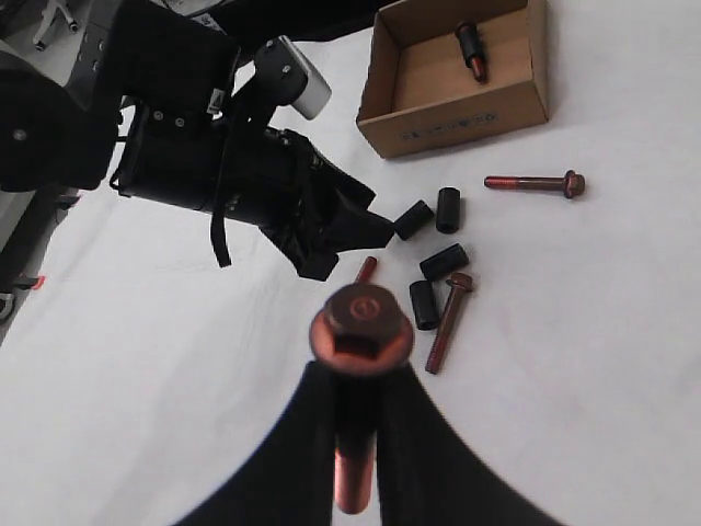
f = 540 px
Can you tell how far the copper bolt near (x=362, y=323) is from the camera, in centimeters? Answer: 9.5
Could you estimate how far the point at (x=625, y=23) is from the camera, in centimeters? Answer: 44.8
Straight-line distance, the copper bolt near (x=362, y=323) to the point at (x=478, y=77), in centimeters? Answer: 43.7
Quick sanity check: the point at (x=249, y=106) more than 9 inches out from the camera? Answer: yes
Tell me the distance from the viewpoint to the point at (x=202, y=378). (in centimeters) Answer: 49.4
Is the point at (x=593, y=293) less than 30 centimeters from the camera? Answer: no
